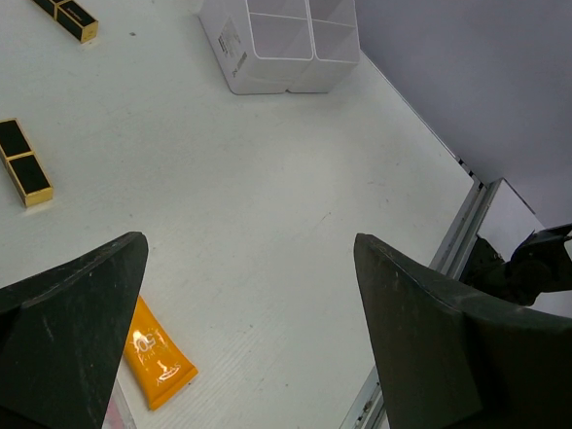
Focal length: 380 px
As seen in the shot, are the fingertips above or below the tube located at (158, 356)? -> above
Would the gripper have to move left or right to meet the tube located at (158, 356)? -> left
